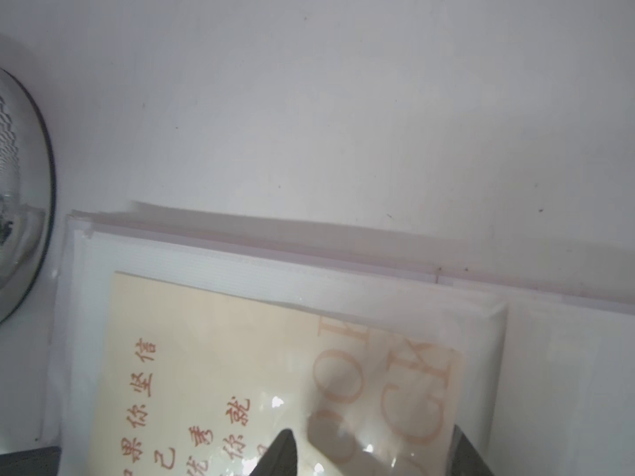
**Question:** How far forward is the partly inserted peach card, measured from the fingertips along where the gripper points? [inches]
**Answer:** 1 in

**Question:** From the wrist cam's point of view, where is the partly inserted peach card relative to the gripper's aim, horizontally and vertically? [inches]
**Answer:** 2 in to the left / 0 in up

